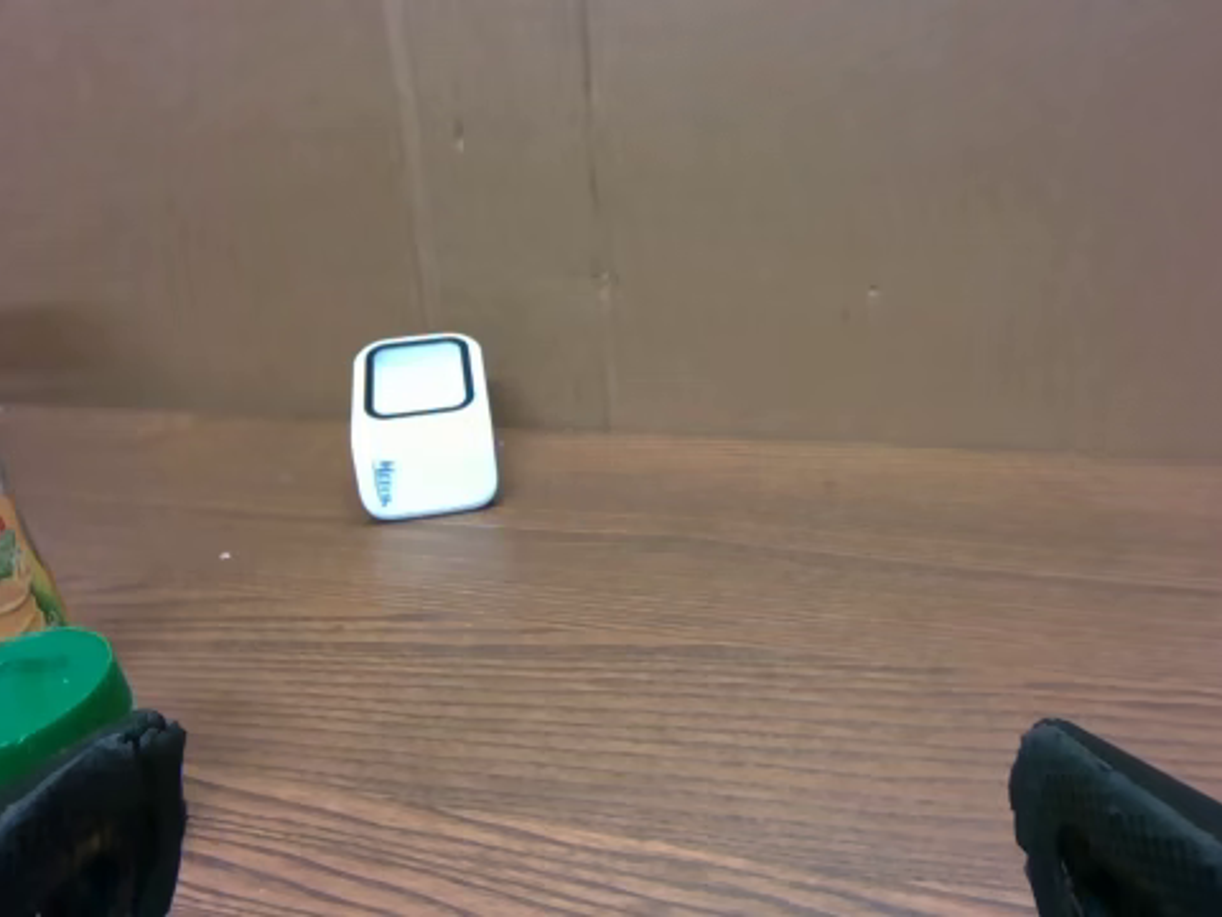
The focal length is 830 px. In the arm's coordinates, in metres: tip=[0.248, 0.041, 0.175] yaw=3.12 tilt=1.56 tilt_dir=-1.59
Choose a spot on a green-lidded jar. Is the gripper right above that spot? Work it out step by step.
Green-lidded jar: at (19, 701)
Spot straight below the gripper: below the picture
Error right in the picture: about -0.204 m
Error up in the picture: about 0.136 m
Picture right, in the arm's axes = (cos(yaw), sin(yaw)) = (cos(3.12), sin(3.12)) = (-1.000, 0.022)
Picture up, in the arm's axes = (-sin(yaw), cos(yaw)) = (-0.022, -1.000)
Move = error right * picture right + error up * picture up = -0.204 * (-1.000, 0.022) + 0.136 * (-0.022, -1.000) = (0.201, -0.140) m
Target = tip + move = (0.248, 0.041) + (0.201, -0.140) = (0.449, -0.099) m
Distance to move = sqrt(0.201^2 + (-0.140)^2) = 0.245 m
Lined up (within 0.02 m)? 0.245 >= 0.02, so no
